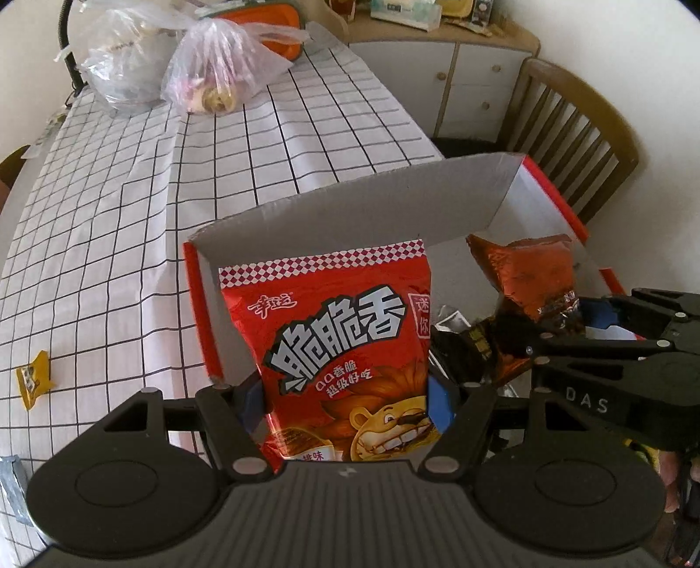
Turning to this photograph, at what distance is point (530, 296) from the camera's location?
0.162 m

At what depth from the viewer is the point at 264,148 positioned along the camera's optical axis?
382mm

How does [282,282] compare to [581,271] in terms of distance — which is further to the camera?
[581,271]

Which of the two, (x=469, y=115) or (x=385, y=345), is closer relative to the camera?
(x=385, y=345)

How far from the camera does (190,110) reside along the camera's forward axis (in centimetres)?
42.1

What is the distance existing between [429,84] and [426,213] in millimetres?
645

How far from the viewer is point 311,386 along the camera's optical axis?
0.422 ft

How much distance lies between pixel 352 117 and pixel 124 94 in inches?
16.79

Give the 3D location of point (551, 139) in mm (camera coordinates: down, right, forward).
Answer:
(-432, 580, 723)

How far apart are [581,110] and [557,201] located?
2.261ft

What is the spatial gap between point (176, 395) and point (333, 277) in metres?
0.191

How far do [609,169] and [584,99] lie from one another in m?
0.197

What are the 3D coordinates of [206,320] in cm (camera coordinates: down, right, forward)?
(1.6, -7.7, 16.7)

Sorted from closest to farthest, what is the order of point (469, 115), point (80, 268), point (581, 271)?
point (581, 271), point (80, 268), point (469, 115)

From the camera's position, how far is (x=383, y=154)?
376mm

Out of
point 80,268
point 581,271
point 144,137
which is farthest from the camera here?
point 144,137

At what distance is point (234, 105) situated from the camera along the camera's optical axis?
1.371 feet

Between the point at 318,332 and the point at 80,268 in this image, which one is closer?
the point at 318,332

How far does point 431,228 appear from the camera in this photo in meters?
0.284

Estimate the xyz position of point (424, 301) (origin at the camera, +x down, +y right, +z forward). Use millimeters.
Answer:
(4, 34, 142)

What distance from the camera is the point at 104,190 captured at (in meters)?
0.353

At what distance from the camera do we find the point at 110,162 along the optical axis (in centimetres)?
38.4

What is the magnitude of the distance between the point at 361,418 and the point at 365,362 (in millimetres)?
24
